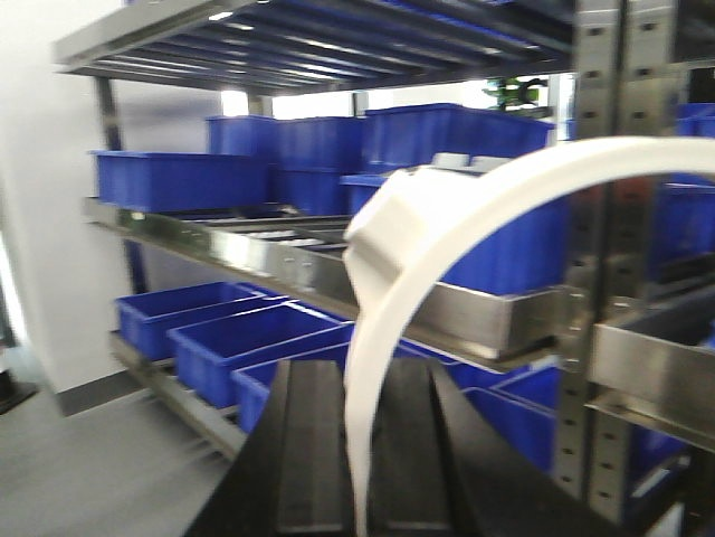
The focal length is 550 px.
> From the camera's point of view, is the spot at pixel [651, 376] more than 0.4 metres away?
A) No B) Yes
B
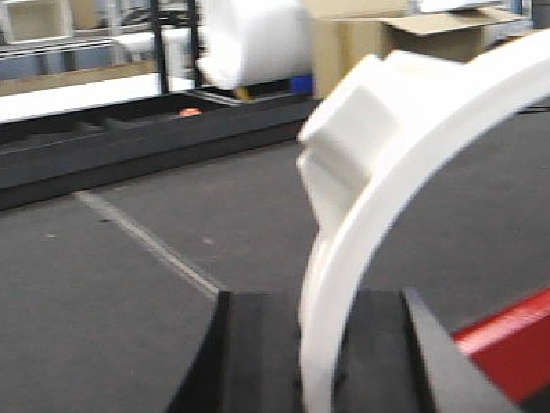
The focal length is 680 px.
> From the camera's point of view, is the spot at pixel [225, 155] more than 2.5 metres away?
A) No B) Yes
A
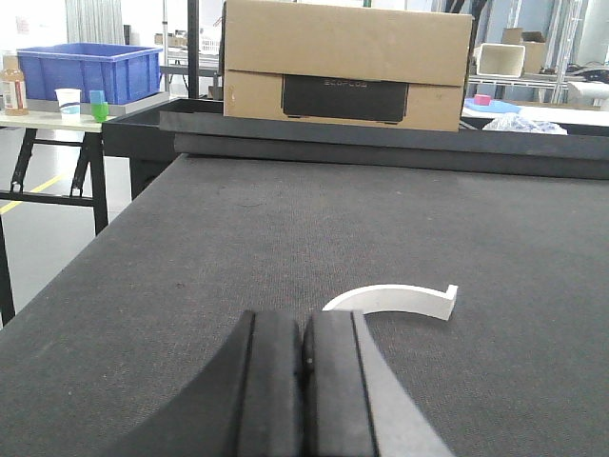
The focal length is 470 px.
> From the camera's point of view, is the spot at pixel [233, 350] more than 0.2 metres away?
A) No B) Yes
A
